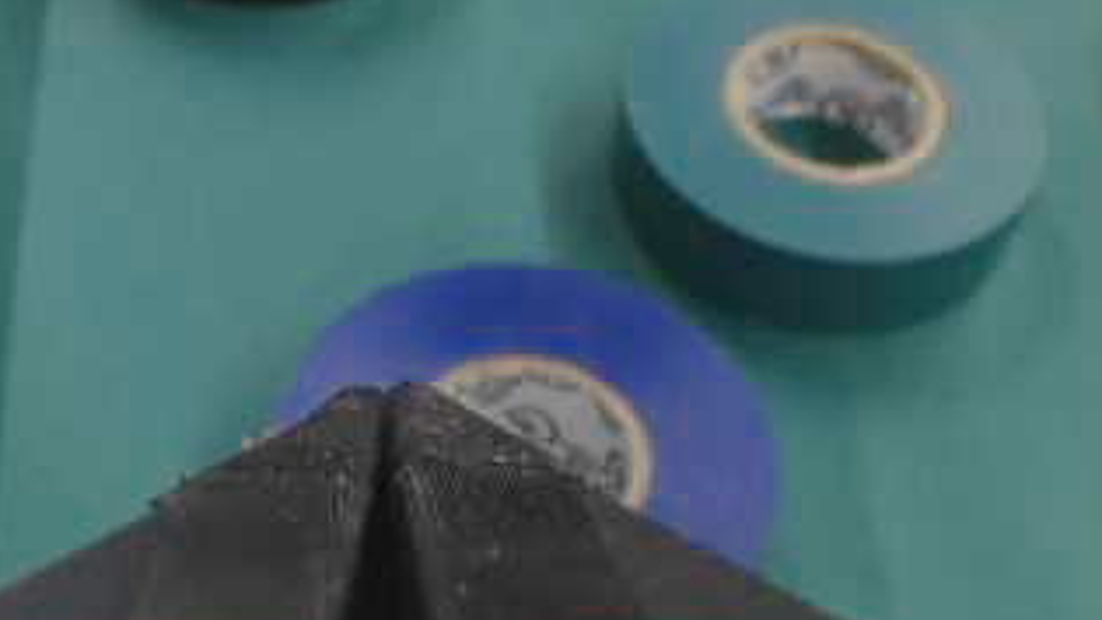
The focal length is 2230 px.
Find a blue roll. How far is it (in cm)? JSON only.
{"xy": [669, 436], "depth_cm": 32.6}
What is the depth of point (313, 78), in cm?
39.1
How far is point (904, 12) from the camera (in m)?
0.390
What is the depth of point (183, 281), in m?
0.358
